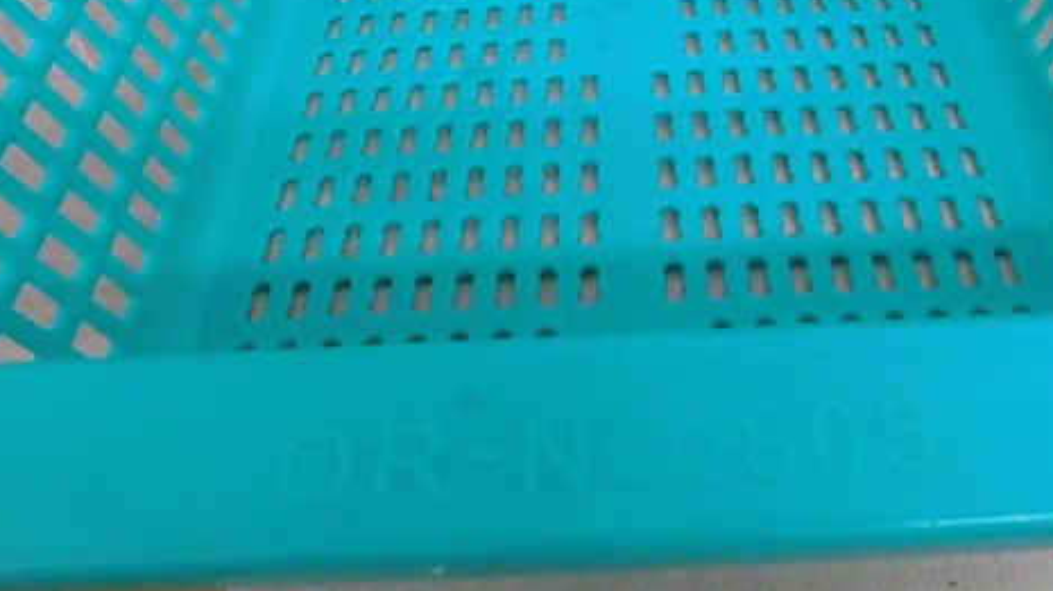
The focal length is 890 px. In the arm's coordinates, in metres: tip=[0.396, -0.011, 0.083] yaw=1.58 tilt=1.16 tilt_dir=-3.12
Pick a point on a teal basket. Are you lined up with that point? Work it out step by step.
Teal basket: at (521, 123)
Going straight down, the gripper lands at: (648, 536)
Gap right in the picture ~ -0.034 m
Gap up in the picture ~ 0.126 m
Picture right, in the arm's axes = (cos(yaw), sin(yaw)) = (cos(1.58), sin(1.58)) = (-0.009, 1.000)
Picture up, in the arm's axes = (-sin(yaw), cos(yaw)) = (-1.000, -0.009)
Move = gap right * picture right + gap up * picture up = -0.034 * (-0.009, 1.000) + 0.126 * (-1.000, -0.009) = (-0.126, -0.035) m
Goal = tip + move = (0.396, -0.011) + (-0.126, -0.035) = (0.270, -0.046) m
Distance to move = sqrt((-0.126)**2 + (-0.035)**2) = 0.131 m
Lined up (within 0.02 m)? 0.131 >= 0.02, so no
